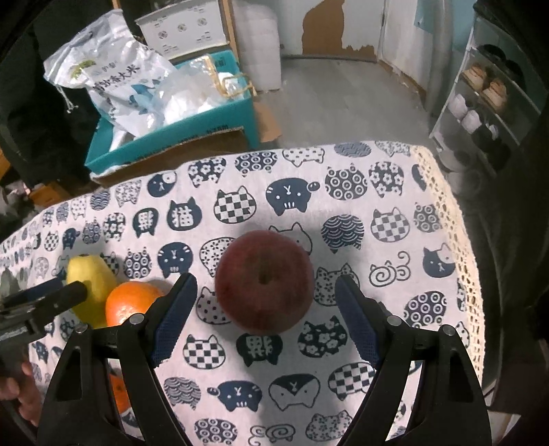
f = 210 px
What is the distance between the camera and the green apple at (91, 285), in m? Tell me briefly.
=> About 0.137 m.
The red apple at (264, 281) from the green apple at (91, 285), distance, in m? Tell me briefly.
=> About 0.159 m apart.
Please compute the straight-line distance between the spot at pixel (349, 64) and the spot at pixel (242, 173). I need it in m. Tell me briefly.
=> They're about 1.454 m apart.
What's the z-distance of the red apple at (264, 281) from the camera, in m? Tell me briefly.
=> Close to 0.120 m.
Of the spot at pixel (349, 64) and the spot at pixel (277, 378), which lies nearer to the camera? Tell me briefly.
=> The spot at pixel (277, 378).
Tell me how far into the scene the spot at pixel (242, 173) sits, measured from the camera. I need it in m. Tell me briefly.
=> 0.199 m from the camera.
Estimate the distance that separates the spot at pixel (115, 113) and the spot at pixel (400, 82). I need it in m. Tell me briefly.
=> approx 1.517 m
